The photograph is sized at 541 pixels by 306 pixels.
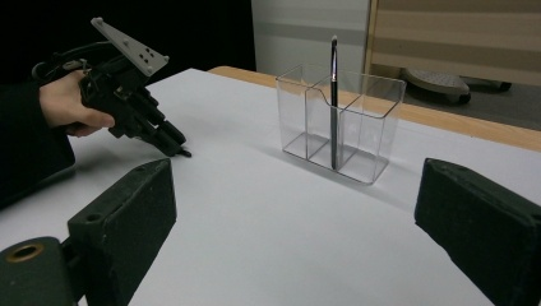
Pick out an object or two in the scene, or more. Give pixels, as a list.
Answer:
- clear organizer [342, 125]

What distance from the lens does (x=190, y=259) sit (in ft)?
0.820

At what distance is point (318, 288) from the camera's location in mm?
218

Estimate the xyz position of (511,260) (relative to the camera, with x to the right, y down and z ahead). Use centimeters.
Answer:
(5.5, 2.5, 6.3)

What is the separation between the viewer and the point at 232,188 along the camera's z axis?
0.323 m

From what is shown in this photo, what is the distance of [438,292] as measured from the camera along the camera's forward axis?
0.681 feet

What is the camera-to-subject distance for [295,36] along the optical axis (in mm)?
1625

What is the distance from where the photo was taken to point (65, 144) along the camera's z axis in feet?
1.140

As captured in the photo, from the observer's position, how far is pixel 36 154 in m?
0.322

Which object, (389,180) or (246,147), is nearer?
(389,180)

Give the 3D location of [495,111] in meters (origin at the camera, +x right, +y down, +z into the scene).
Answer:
(1.282, -0.234, 1.561)

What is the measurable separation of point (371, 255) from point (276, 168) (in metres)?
0.151

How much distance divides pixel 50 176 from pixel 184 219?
0.742 feet

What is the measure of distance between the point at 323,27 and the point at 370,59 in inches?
12.11

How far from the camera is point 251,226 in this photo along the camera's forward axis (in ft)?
0.904

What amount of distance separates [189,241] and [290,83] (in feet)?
0.641

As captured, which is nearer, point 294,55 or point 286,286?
point 286,286

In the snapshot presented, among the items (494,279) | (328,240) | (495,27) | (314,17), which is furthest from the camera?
(314,17)
